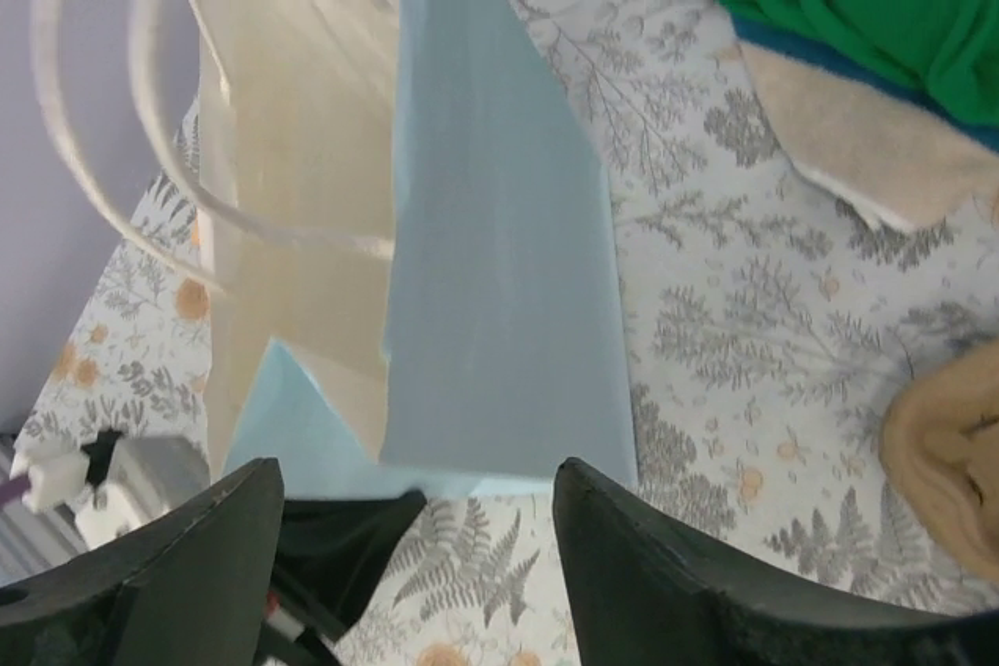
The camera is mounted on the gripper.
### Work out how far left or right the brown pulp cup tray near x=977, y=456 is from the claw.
Right by 27.5 centimetres.

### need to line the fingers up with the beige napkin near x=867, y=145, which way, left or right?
Right.

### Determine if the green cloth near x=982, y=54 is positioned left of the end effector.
No.

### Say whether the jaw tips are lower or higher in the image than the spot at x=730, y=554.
Higher.

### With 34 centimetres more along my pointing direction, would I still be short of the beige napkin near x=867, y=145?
No.

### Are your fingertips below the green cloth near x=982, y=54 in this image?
Yes.

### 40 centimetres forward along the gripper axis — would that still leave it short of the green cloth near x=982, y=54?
No.

